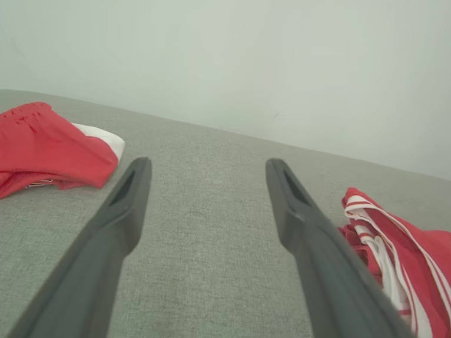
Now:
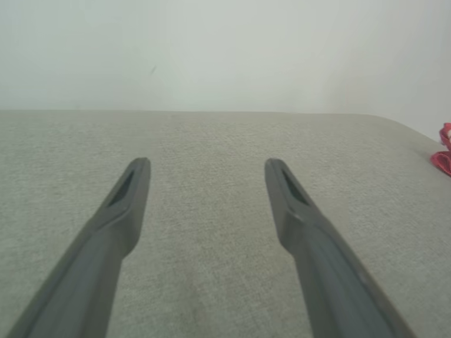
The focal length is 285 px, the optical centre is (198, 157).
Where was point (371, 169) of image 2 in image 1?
[442, 215]
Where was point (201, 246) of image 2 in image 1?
hidden
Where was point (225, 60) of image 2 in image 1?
[339, 113]
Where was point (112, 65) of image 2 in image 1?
[252, 104]
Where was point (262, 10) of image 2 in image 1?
[378, 79]
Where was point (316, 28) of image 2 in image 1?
[428, 98]
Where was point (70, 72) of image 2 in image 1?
[224, 106]
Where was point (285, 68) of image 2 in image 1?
[393, 127]
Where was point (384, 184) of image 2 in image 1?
[449, 225]
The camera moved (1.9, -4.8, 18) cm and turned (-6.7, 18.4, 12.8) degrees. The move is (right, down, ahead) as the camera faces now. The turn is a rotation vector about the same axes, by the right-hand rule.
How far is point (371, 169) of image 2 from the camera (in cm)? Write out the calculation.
In image 1: (442, 215)
Lens distortion: too large to triangulate
Estimated depth ≈ 32.5 cm
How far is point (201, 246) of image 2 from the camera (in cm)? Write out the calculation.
In image 1: hidden, so can't triangulate
Estimated depth ≈ 17.4 cm
